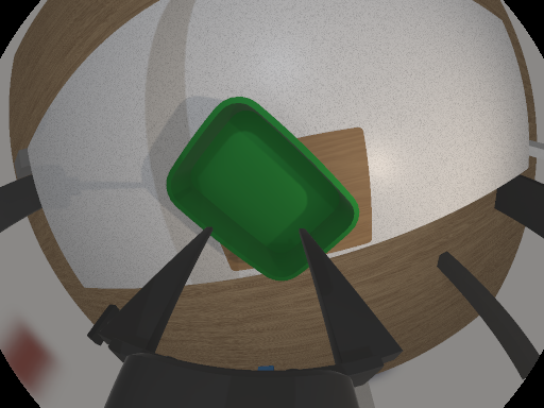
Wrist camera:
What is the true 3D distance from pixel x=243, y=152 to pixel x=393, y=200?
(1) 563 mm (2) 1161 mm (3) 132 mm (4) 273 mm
(4)
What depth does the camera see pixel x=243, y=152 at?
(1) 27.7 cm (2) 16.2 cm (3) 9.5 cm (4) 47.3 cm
(1)
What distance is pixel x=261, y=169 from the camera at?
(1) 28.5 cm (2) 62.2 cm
(1)
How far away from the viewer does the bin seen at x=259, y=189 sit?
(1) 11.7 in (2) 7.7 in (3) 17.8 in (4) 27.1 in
(1)
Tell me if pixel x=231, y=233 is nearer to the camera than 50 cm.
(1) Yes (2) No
(1)
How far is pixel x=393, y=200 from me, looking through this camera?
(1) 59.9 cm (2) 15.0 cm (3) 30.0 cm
(3)
